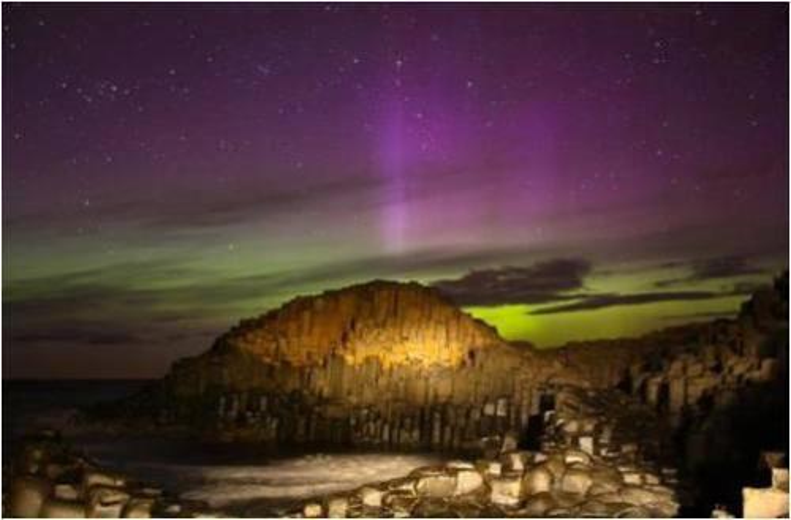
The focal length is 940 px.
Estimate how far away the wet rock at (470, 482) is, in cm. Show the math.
Edge pixels: (456, 482), (483, 482)
True size ≈ 26.7 cm
Apparent size = 483 − 456 = 27 px
Depth = focal length × true size / apparent size = 940 × 26.7 / 27 = 929.6 cm
